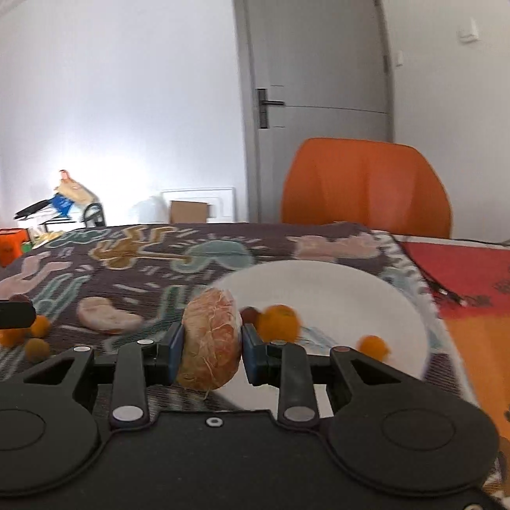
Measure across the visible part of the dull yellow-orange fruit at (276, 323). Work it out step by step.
Physical span ≈ 3.6 cm
Edges: (257, 323), (300, 323)
Span in pixels = 300 - 257 = 43 px
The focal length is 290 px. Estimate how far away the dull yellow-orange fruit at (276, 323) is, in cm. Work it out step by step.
Distance from the camera = focal length * physical span / span in pixels = 290 * 3.6 / 43 = 24.3 cm
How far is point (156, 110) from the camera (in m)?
1.591
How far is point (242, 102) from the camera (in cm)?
146.6
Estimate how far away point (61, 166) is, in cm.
187.2
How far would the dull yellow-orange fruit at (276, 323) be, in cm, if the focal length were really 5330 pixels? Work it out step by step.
Distance from the camera = focal length * physical span / span in pixels = 5330 * 3.6 / 43 = 446.2 cm
